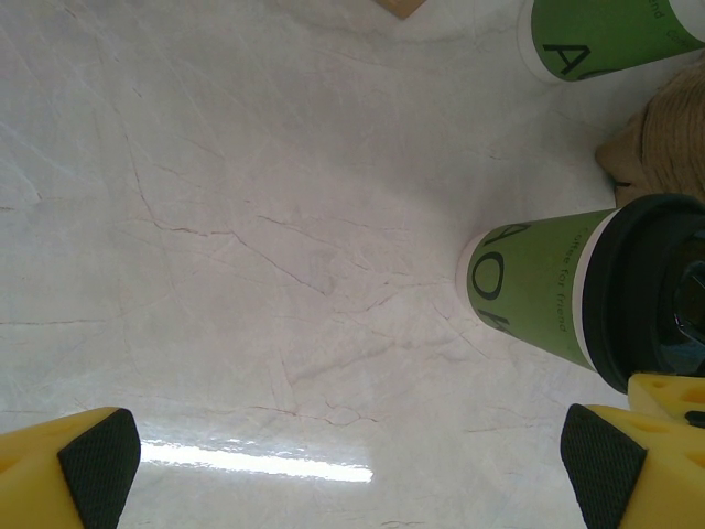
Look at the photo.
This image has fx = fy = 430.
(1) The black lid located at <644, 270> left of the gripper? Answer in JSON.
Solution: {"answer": false}
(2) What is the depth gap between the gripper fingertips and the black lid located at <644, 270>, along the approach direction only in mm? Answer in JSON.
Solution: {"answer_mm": 76}
